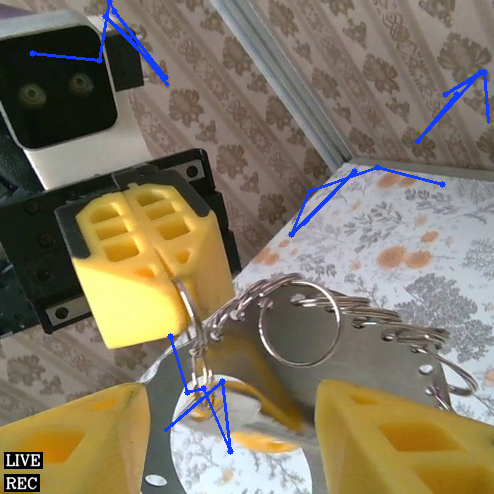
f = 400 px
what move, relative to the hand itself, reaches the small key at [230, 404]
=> Left 0.000 metres / down 0.017 metres / forward 0.014 metres.
